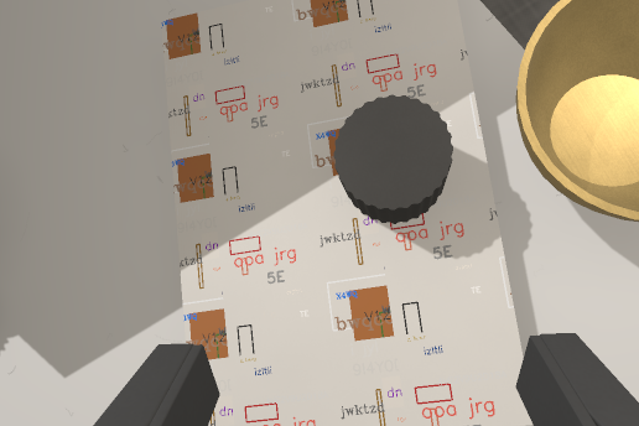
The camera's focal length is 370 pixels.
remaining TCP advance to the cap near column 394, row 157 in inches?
3.3 inches
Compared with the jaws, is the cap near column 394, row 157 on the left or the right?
right
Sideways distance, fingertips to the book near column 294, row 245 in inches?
1.2 inches to the left
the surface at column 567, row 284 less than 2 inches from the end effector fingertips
no
